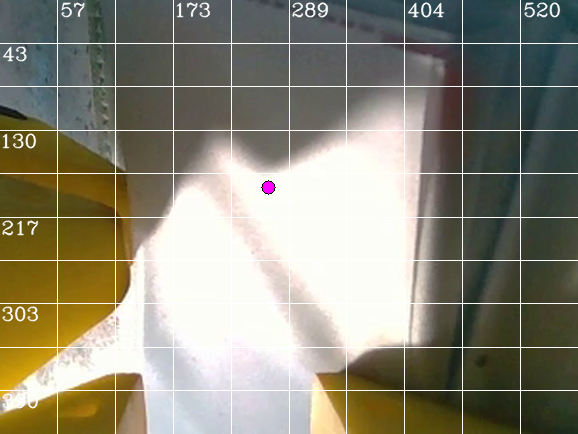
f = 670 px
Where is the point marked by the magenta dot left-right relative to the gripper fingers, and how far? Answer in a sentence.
It's 0.005 meters right.

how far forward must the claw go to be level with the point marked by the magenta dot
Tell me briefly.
The point marked by the magenta dot: 0.009 meters.

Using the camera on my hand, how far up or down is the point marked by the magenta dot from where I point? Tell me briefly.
0.030 meters up in the wrist view.

